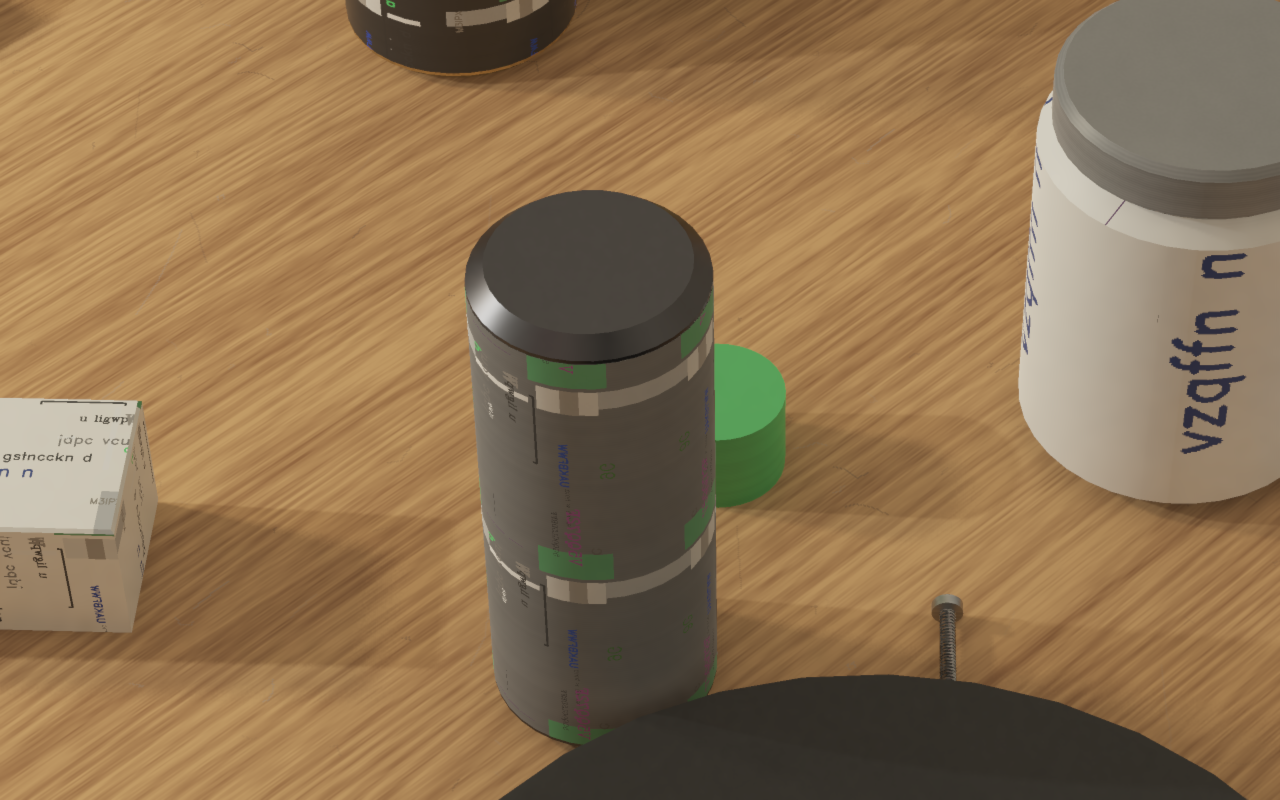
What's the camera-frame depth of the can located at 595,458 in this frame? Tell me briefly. The depth is 78.0 cm.
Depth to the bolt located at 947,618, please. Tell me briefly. Approximately 87.3 cm.
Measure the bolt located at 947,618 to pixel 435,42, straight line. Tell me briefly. 24.4 cm
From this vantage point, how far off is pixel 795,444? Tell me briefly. Looks like 92.2 cm.
